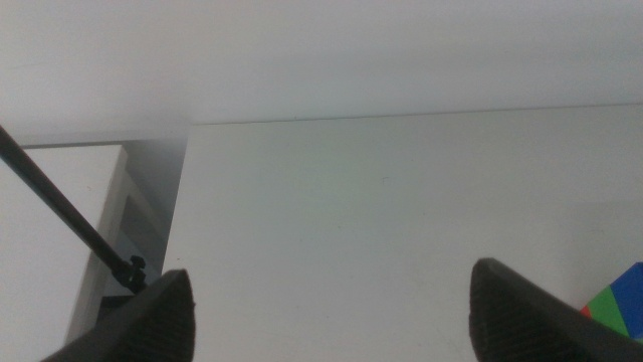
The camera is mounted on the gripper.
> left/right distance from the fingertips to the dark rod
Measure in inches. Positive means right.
-10.7
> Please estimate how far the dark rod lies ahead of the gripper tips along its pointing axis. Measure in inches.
11.2
